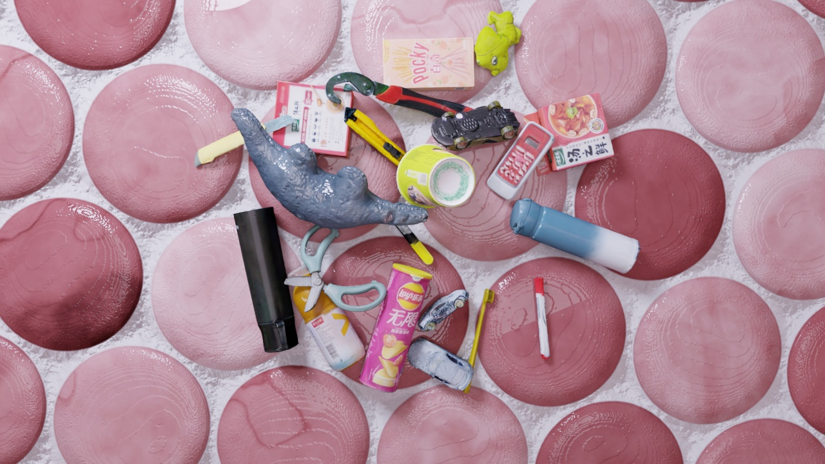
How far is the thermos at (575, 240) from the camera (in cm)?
102.1
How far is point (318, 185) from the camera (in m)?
0.932
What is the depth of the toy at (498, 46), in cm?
101.4
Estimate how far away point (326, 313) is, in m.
0.981
